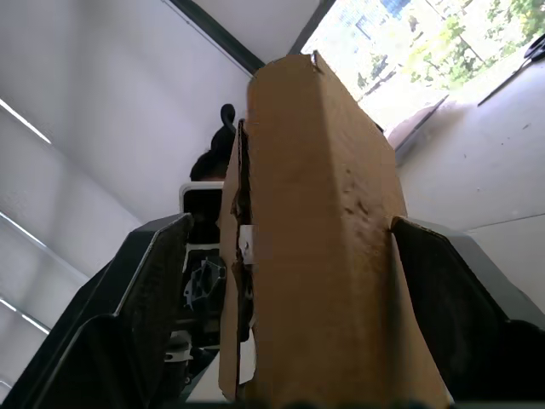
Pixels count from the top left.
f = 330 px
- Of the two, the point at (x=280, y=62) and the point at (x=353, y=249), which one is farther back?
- The point at (x=280, y=62).
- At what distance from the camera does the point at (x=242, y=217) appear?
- Around 4 inches.
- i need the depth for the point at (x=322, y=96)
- Around 4 inches.
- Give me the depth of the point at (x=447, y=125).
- Around 20 inches.
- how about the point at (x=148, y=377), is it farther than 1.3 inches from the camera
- Yes.
